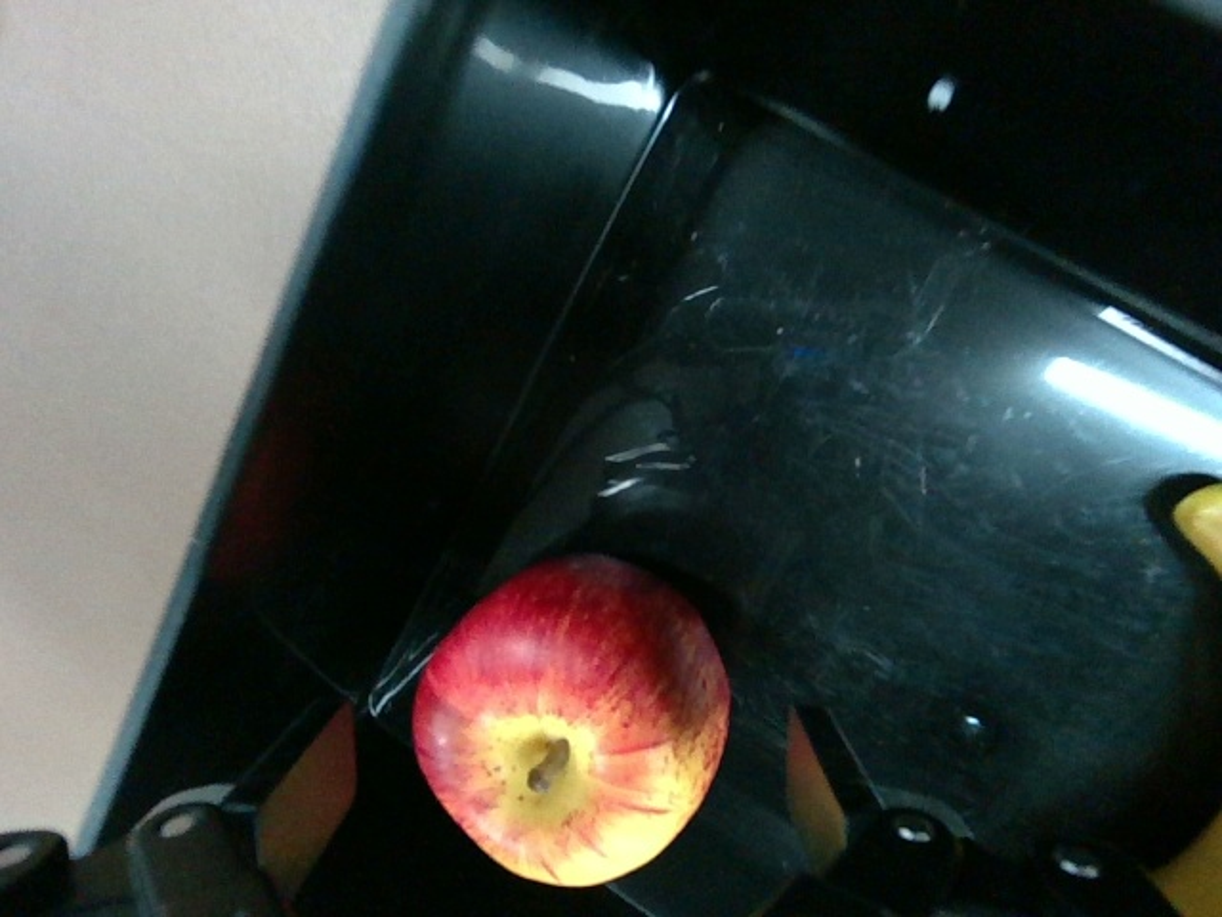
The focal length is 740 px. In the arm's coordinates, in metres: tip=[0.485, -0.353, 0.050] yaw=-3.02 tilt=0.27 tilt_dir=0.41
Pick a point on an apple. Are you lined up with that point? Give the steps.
Apple: pixel (569, 715)
Spot straight below the gripper: (570, 746)
Offset right in the picture ≈ 0.004 m
Offset up in the picture ≈ 0.013 m
Picture right, in the arm's axes = (cos(yaw), sin(yaw)) = (cos(-3.02), sin(-3.02)) = (-0.993, -0.121)
Picture up, in the arm's axes = (-sin(yaw), cos(yaw)) = (0.121, -0.993)
Move = offset right · picture right + offset up · picture up = 0.004 · (-0.993, -0.121) + 0.013 · (0.121, -0.993) = (-0.002, -0.013) m
New position = tip + move = (0.485, -0.353) + (-0.002, -0.013) = (0.483, -0.366) m
Length of the move = √((-0.002)² + (-0.013)²) = 0.013 m
Lined up (within 0.02 m)? 0.013 < 0.02, so yes
